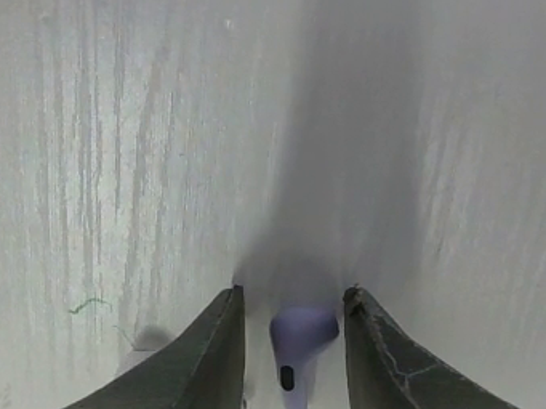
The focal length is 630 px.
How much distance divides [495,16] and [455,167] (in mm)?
32

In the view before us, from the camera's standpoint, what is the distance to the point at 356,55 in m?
0.132

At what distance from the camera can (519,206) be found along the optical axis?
0.139 meters

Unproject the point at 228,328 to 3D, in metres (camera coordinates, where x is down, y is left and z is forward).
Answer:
(0.023, 0.008, 0.117)

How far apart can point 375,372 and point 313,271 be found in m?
0.054

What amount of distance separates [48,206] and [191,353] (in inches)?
2.54

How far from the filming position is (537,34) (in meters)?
0.128

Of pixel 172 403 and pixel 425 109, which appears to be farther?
pixel 425 109

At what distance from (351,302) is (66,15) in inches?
3.36

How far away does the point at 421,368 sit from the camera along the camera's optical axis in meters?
0.094

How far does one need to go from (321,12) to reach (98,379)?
105 mm

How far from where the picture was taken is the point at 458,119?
0.134m

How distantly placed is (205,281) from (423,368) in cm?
6.9

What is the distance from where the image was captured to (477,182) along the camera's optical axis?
13.8 centimetres

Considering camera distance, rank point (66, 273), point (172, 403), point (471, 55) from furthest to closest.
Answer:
1. point (66, 273)
2. point (471, 55)
3. point (172, 403)

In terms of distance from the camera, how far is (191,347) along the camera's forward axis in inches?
4.10

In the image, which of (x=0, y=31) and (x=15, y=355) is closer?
(x=0, y=31)

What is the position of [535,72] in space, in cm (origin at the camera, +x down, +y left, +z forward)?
(-2.8, -5.6, 13.0)

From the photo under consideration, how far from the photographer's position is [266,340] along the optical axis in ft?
0.506

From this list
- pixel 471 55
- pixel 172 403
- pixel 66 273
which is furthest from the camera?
pixel 66 273

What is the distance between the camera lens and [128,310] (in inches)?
6.07

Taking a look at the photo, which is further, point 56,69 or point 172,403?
point 56,69

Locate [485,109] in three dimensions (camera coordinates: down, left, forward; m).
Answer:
(-0.020, -0.046, 0.133)
